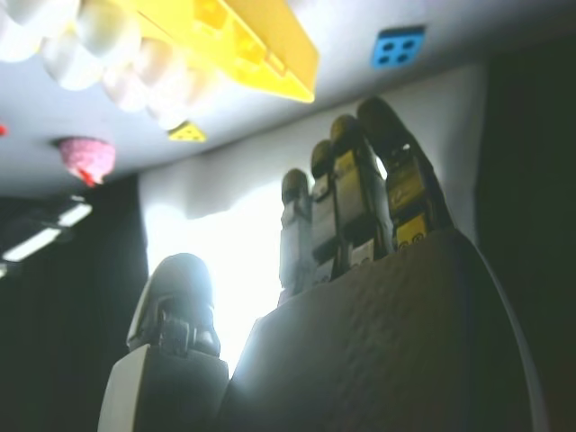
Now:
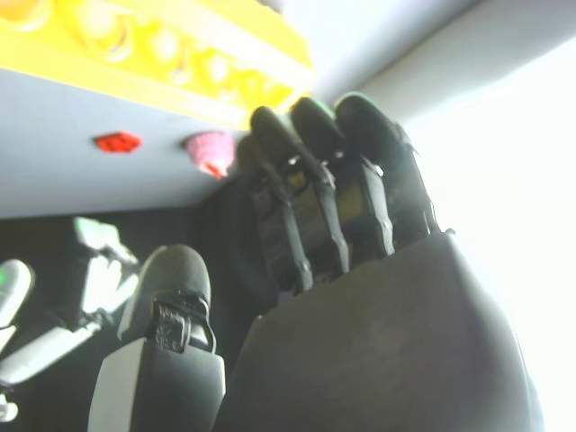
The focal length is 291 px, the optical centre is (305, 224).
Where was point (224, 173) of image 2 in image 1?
[98, 180]
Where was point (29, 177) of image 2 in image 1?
out of view
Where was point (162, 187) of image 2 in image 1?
[18, 178]
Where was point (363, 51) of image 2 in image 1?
[251, 114]
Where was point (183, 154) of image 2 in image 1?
[54, 152]
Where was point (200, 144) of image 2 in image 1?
[76, 148]
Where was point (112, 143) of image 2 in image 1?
out of view
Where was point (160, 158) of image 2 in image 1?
[25, 151]
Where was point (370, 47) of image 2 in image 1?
[257, 112]
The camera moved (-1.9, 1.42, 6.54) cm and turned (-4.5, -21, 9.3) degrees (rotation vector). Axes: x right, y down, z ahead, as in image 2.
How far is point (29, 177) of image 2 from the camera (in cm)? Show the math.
Same point in image 1: out of view, so can't triangulate
Depth ≈ 40.3 cm
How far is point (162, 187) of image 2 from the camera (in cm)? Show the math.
Same point in image 1: (18, 178)
Lens distortion: too large to triangulate
Depth ≈ 59.6 cm
